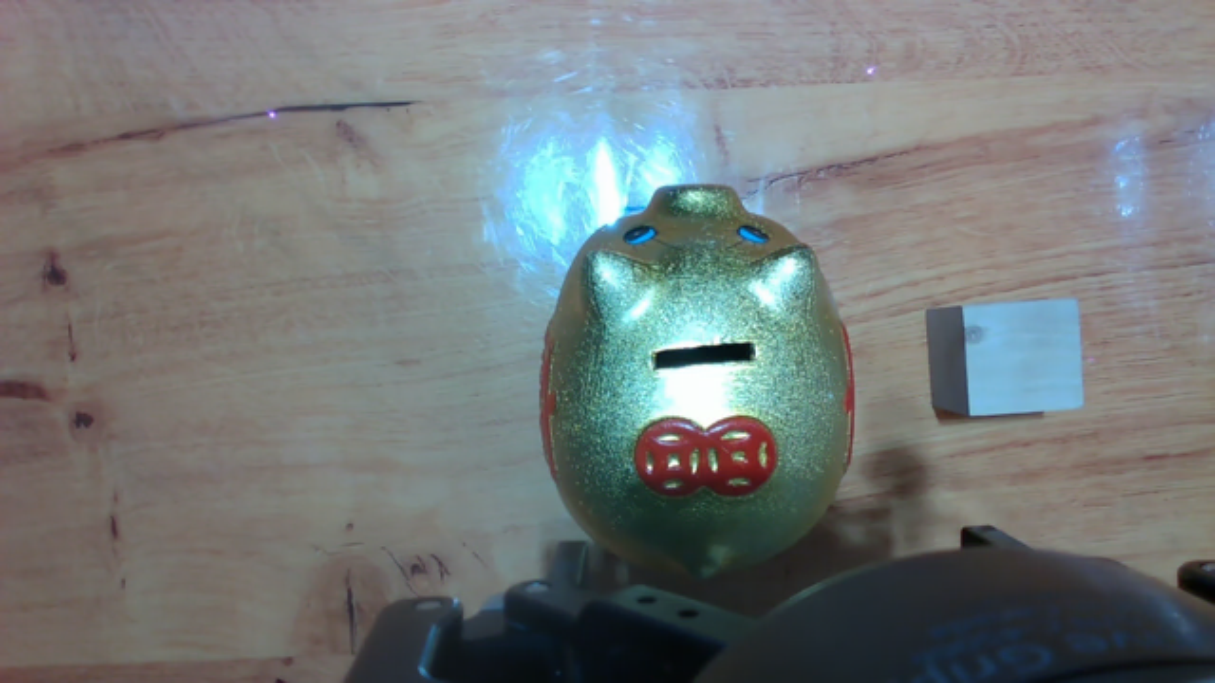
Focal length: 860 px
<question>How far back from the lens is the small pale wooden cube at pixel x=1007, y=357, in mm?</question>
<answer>That's 376 millimeters.</answer>
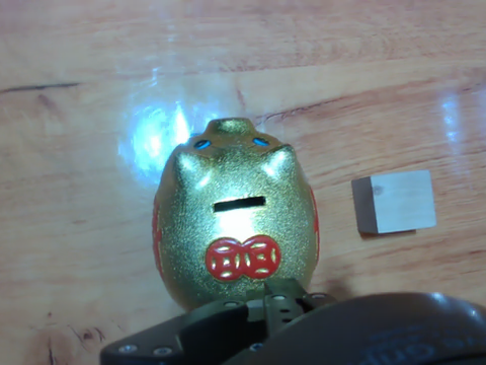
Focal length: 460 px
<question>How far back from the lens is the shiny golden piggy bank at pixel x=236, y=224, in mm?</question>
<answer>That's 308 millimeters.</answer>
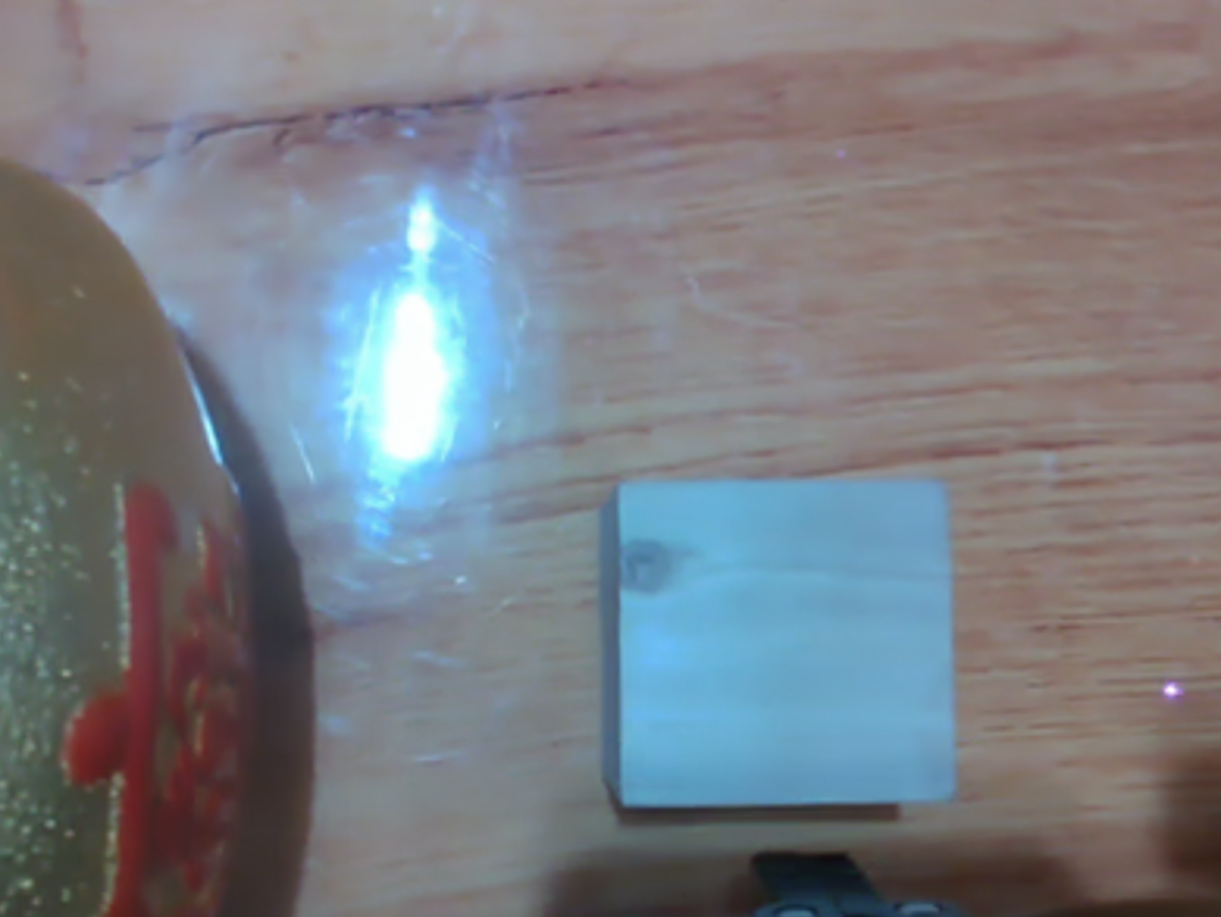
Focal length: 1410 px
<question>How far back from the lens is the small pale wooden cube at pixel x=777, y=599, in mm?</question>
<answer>That's 210 millimeters.</answer>
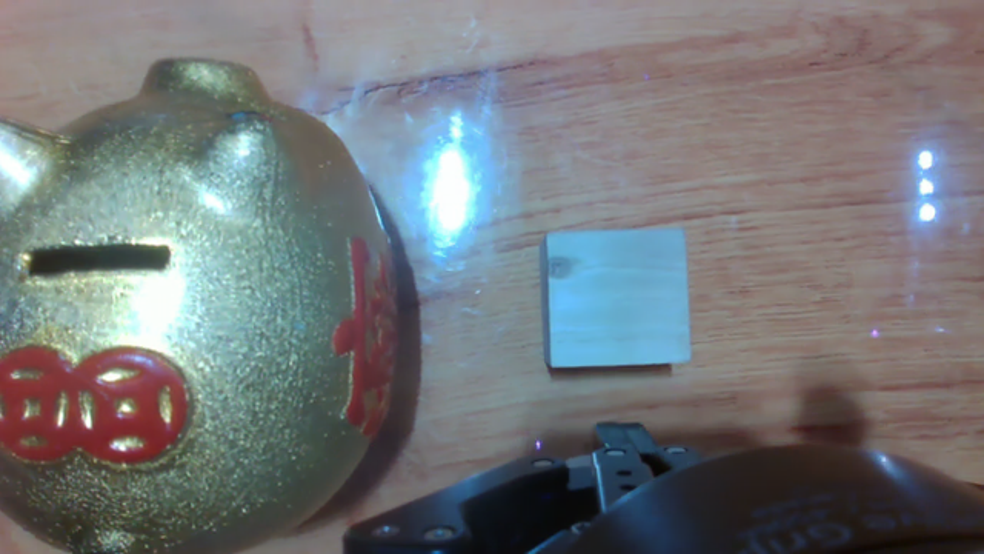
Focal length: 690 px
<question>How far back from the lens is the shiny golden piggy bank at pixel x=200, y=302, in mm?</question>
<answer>That's 178 millimeters.</answer>
